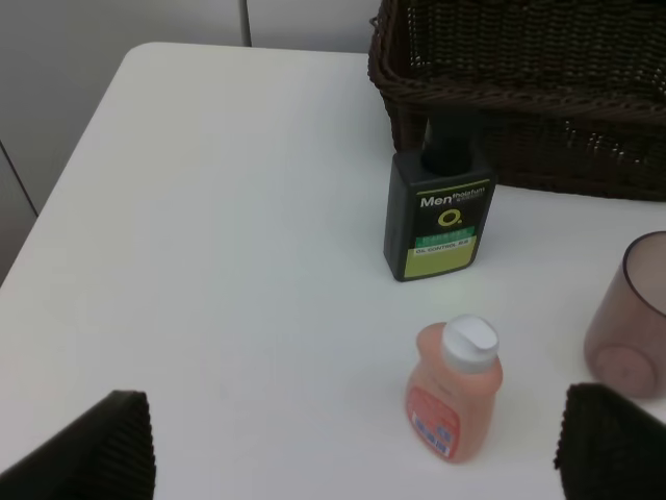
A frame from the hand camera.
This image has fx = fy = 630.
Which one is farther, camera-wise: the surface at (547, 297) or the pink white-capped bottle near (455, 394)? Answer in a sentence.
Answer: From the camera's viewpoint, the farther of the surface at (547, 297) and the pink white-capped bottle near (455, 394) is the surface at (547, 297).
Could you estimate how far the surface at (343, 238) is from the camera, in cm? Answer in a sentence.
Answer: The surface at (343, 238) appears at a camera distance of 56.1 cm.
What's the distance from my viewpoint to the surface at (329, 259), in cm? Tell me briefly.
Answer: The depth of the surface at (329, 259) is 54.4 cm.
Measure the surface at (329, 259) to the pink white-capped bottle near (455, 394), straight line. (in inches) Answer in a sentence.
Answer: The direct distance between the surface at (329, 259) and the pink white-capped bottle near (455, 394) works out to 7.8 in.
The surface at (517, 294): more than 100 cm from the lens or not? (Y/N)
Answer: N
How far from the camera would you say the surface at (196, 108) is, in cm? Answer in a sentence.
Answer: Seen from the camera, the surface at (196, 108) lies at a depth of 67.6 cm.
